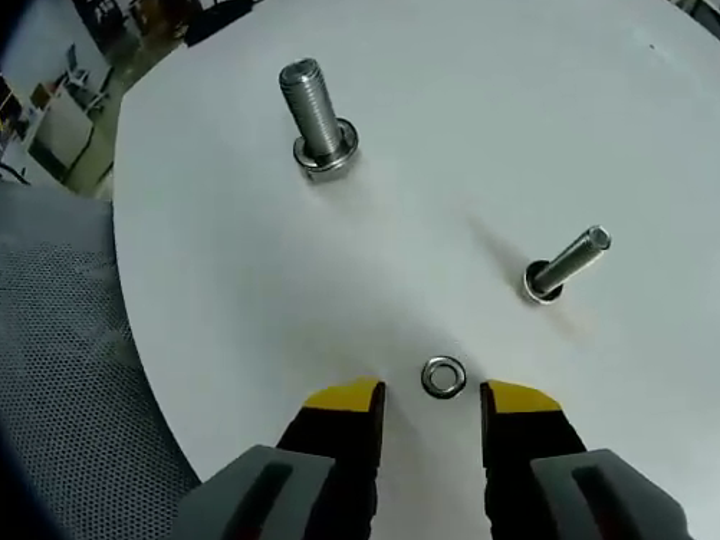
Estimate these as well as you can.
more distant of the washer near (441, 376) / the point at (312, 25)	The point at (312, 25).
3D distance between the washer near (441, 376) and the point at (393, 28)	284 mm.
distant one of the point at (582, 56), the point at (503, 254)	The point at (582, 56).
farther from lens, the point at (390, 256) or the point at (462, 402)	The point at (390, 256).
the point at (531, 200) depth estimate	141 mm.
the point at (531, 200) to the point at (312, 25) straight line	283 mm.
depth at the point at (393, 28)	214 mm.
